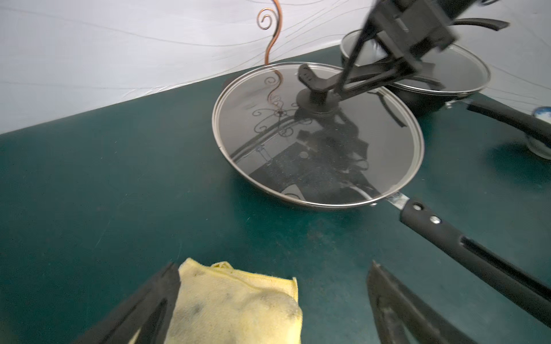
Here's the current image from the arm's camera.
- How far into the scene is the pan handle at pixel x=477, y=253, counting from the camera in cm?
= 17.3
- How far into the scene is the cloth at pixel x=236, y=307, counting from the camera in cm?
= 19.7
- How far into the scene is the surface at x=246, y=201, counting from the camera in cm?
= 30.4
